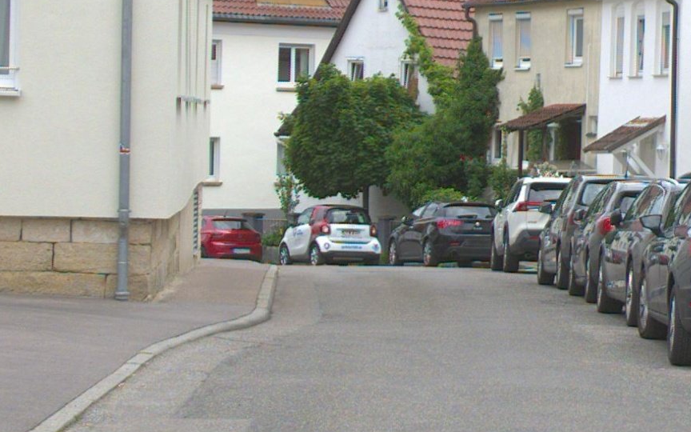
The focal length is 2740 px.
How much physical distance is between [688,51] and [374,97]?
1452cm

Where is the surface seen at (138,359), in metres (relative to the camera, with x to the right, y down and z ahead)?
(-1.49, 1.03, 19.84)

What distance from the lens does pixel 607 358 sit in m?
21.2

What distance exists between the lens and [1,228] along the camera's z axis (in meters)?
27.0

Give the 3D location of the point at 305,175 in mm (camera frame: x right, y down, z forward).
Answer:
(-1106, -1108, 76279)

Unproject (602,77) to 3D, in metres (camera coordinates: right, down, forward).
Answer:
(5.94, -3.19, 63.28)

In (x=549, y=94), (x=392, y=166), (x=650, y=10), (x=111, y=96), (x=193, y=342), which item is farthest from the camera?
(x=392, y=166)

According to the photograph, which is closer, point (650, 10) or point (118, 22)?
point (118, 22)

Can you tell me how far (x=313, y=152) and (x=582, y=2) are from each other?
35.7 ft

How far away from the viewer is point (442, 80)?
73.4 m

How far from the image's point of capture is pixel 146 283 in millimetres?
26963

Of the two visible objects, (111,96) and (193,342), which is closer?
(193,342)

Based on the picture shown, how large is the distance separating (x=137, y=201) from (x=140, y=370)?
7.83 metres

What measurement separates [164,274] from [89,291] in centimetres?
75

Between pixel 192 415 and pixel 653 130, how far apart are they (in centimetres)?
4216

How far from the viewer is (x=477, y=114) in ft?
225

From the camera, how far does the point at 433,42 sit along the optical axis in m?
73.5

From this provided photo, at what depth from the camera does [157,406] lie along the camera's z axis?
17.0m

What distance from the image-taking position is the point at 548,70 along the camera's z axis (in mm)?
66251

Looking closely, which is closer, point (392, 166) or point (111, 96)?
point (111, 96)

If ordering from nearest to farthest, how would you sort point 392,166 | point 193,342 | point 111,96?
point 193,342 < point 111,96 < point 392,166

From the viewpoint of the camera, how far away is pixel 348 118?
71.2 m

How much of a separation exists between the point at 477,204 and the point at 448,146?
37.2 feet
